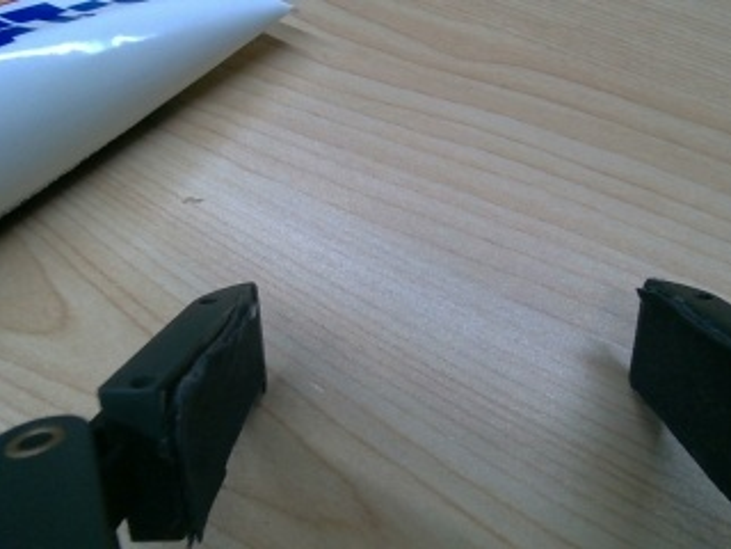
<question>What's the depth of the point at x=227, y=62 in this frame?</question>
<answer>15.6 centimetres</answer>
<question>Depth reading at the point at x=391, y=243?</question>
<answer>12.1 centimetres</answer>
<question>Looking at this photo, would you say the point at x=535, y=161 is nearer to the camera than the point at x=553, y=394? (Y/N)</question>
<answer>N</answer>
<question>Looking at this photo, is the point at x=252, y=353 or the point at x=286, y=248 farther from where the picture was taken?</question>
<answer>the point at x=286, y=248</answer>
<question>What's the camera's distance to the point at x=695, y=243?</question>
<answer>11.4 centimetres</answer>
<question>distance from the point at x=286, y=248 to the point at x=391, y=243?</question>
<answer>2.5 centimetres</answer>
